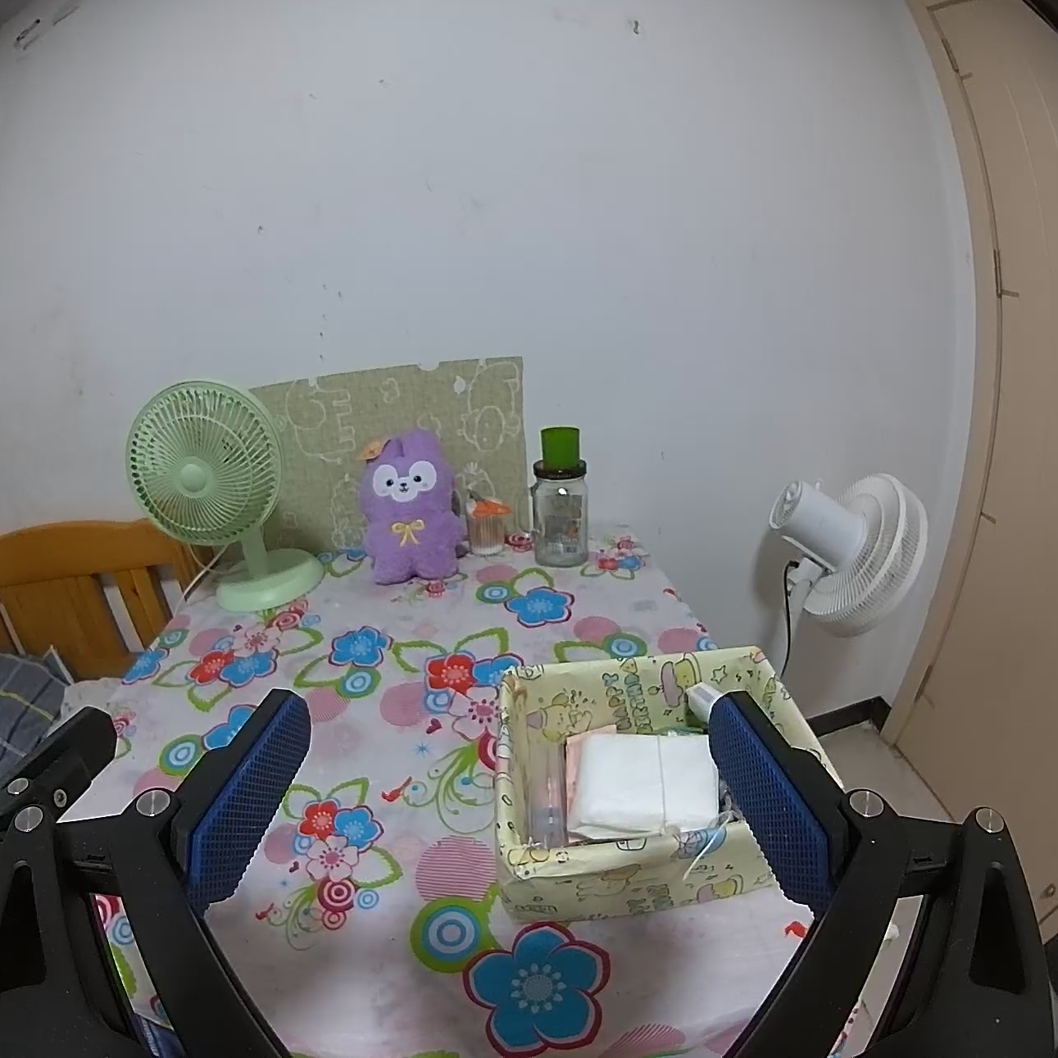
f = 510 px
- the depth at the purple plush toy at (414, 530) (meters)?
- 0.678 meters
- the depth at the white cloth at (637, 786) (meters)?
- 0.273 meters
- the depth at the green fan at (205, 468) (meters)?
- 0.513 meters
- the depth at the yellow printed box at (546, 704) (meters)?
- 0.357 meters
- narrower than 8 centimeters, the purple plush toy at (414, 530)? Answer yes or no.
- no
